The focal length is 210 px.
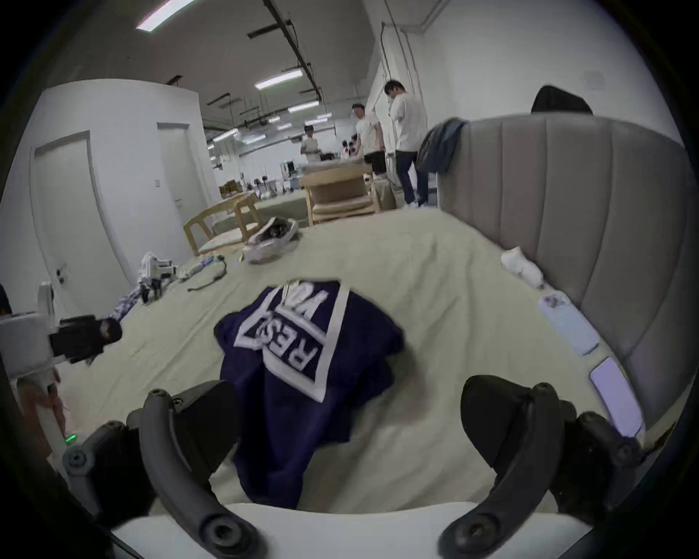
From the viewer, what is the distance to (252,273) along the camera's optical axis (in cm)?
64.0

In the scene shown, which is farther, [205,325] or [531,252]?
[205,325]

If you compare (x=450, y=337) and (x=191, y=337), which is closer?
(x=450, y=337)

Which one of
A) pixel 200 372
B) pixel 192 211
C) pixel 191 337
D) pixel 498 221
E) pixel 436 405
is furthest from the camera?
pixel 192 211

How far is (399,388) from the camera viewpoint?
248 millimetres

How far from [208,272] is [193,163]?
3.298m

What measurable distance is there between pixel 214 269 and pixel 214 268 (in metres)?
0.033

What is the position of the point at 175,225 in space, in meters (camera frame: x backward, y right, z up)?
(-2.167, -2.444, 0.768)

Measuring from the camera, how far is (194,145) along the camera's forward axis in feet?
7.780

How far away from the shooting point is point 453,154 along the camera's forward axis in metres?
0.599

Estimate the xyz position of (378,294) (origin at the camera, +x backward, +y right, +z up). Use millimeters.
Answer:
(-429, 60, -30)

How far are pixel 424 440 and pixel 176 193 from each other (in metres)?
3.599

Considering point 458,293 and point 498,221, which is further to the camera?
point 498,221

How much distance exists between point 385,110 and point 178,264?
16.397ft

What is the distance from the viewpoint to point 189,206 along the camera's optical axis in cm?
247.2

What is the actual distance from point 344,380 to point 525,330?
1.025 feet

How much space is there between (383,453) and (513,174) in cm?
60.4

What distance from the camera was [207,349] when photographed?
1.194ft

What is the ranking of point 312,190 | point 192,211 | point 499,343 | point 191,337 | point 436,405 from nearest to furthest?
point 436,405, point 499,343, point 191,337, point 312,190, point 192,211

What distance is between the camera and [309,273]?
0.559 meters

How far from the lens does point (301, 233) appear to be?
0.903 meters

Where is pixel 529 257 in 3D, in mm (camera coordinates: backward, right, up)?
(-377, 438, 54)

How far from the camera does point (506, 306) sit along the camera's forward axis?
0.318 m
